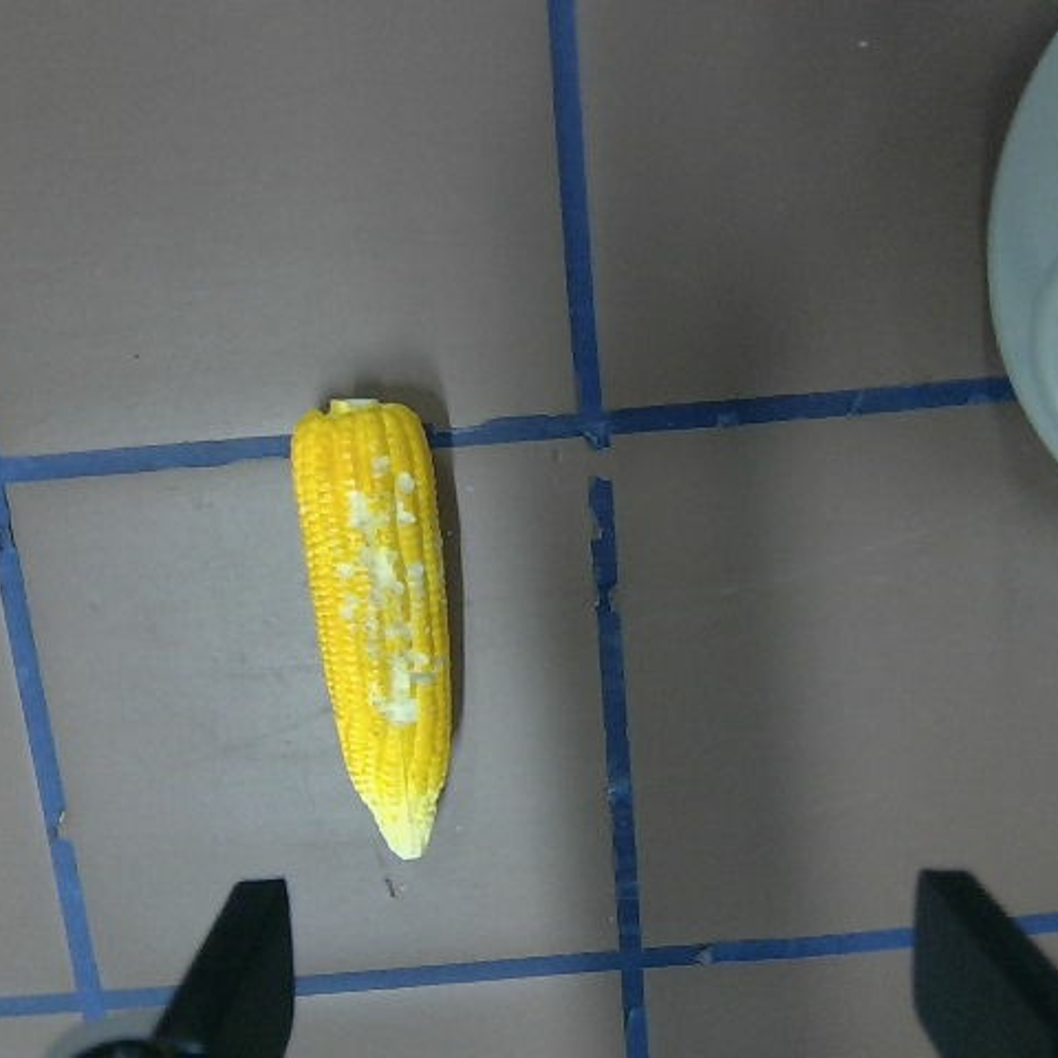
A gripper closing on the corn needs an opening of about 1.9 in.
Taking its longest dimension, the corn measures about 7.3 in.
